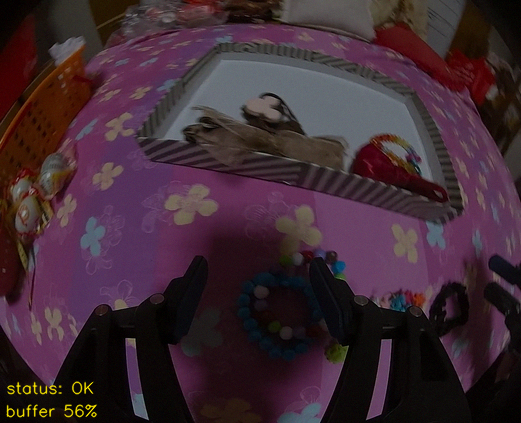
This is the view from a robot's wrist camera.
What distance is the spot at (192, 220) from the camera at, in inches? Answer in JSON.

{"answer_in": 6.2}

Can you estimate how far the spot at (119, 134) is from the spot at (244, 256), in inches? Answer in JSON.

{"answer_in": 8.6}

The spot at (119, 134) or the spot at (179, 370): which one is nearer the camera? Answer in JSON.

{"answer": "spot at (179, 370)"}

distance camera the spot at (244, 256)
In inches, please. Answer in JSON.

{"answer_in": 5.8}

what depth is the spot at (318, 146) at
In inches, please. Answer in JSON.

{"answer_in": 5.6}

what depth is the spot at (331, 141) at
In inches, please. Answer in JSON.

{"answer_in": 5.7}

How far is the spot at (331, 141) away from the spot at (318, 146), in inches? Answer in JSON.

{"answer_in": 0.6}

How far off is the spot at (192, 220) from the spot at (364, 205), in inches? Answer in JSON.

{"answer_in": 5.9}

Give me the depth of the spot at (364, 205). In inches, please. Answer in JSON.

{"answer_in": 6.4}

